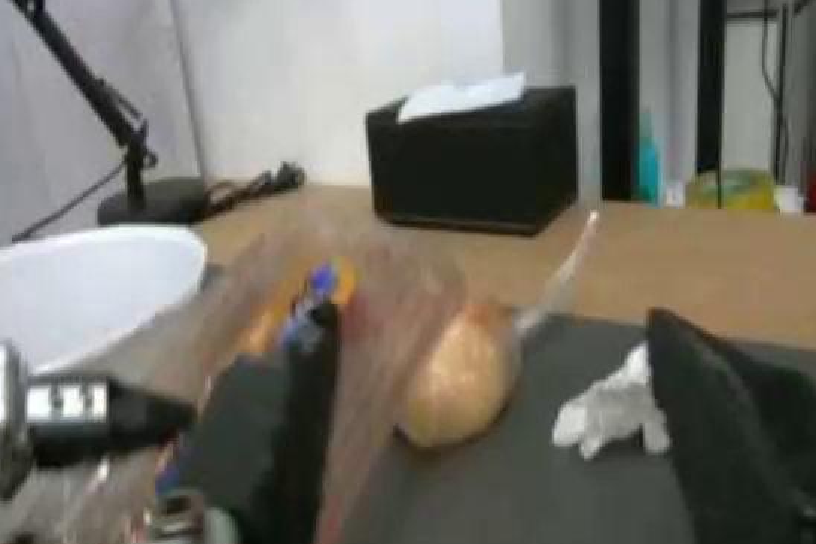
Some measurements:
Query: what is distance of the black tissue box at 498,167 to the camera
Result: 76.2 cm
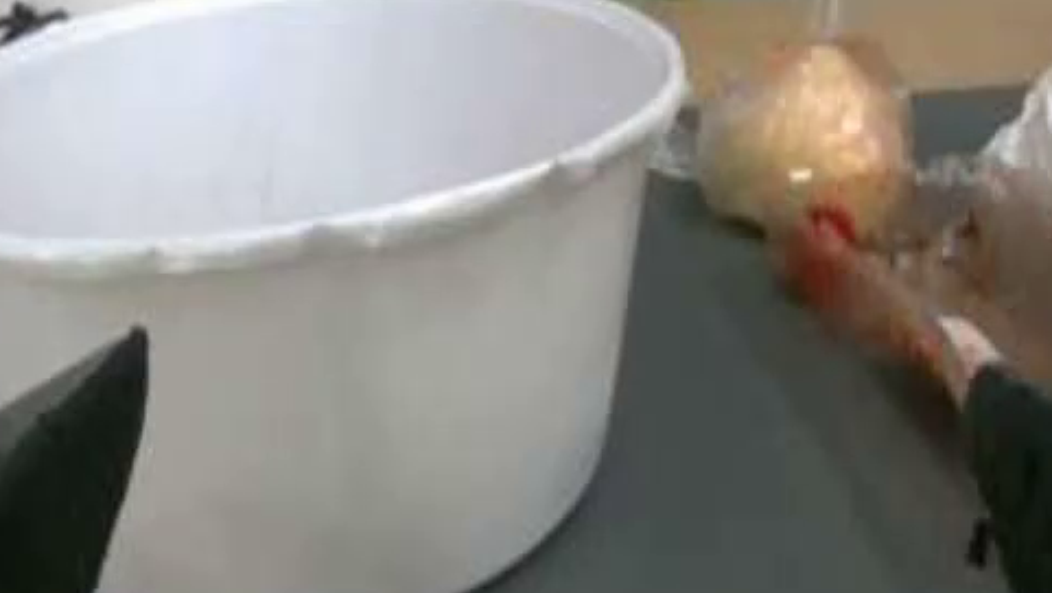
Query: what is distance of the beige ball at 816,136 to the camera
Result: 44.5 cm
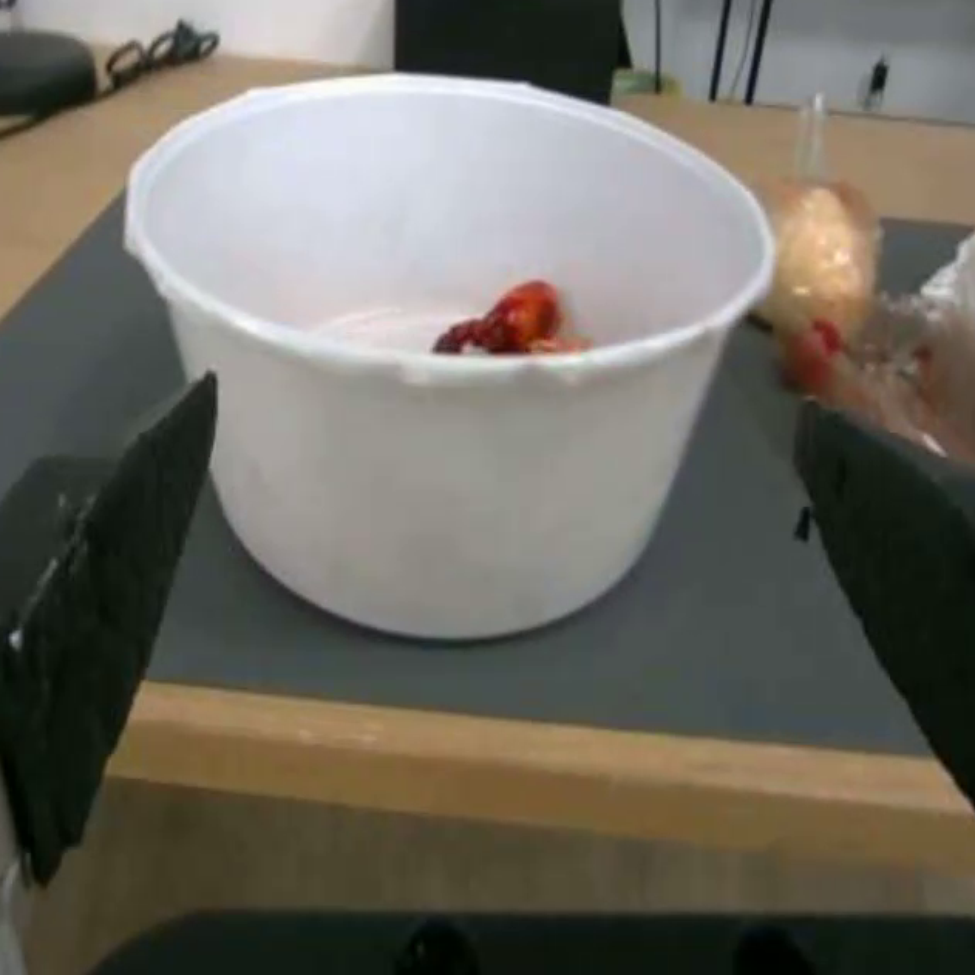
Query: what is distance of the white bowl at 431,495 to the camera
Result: 22.7 cm
